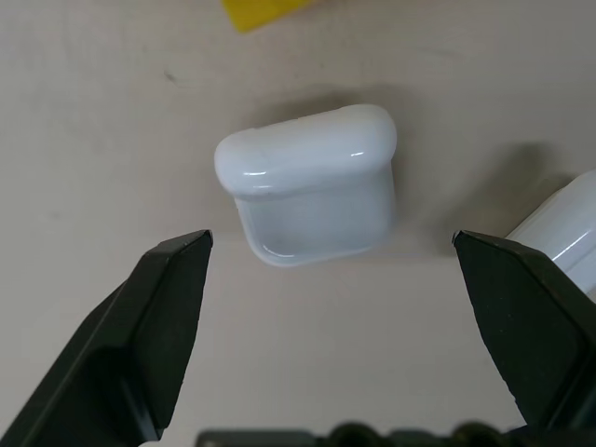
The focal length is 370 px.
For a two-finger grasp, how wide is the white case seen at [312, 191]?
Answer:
4.4 cm
